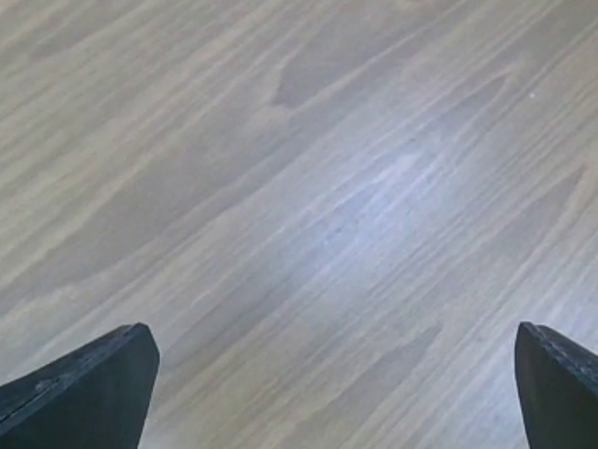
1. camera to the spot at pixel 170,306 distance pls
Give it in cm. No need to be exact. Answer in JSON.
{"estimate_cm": 34}
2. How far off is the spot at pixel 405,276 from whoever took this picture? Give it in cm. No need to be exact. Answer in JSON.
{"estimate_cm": 36}
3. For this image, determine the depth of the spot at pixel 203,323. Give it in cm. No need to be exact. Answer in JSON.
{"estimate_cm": 34}
